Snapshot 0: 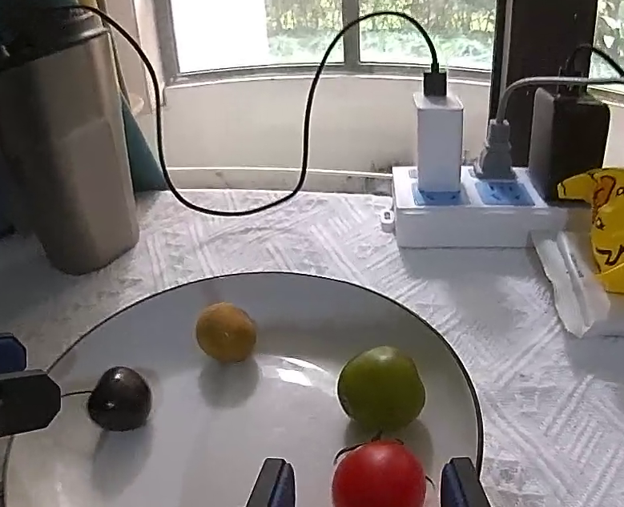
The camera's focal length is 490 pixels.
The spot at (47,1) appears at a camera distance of 0.294 meters.
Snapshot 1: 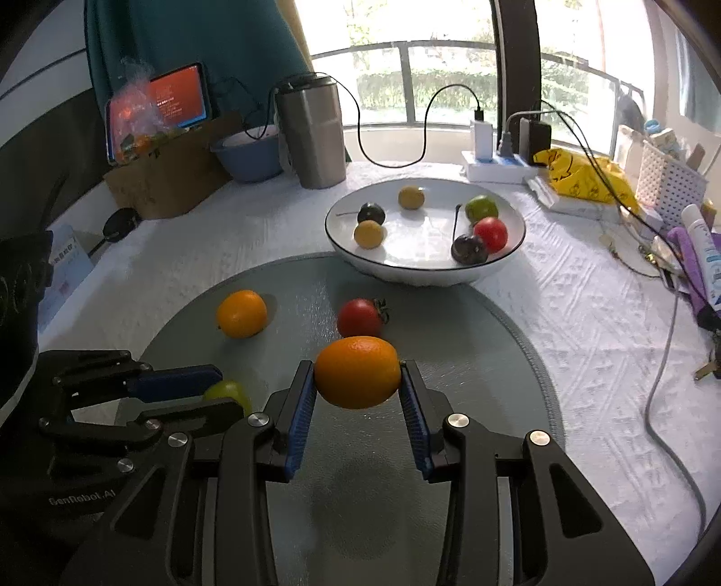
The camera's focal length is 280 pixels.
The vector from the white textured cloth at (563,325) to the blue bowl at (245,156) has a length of 0.475 meters.
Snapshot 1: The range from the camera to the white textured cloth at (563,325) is 0.158 meters.
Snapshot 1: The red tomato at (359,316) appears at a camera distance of 0.161 meters.
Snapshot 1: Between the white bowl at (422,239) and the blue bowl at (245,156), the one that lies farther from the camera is the blue bowl.
